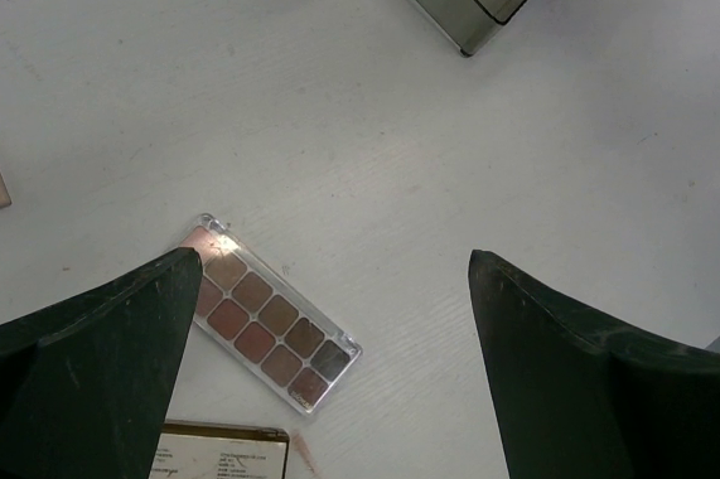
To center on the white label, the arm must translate left.
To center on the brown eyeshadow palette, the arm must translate left.
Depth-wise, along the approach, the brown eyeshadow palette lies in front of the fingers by 0.05 m.
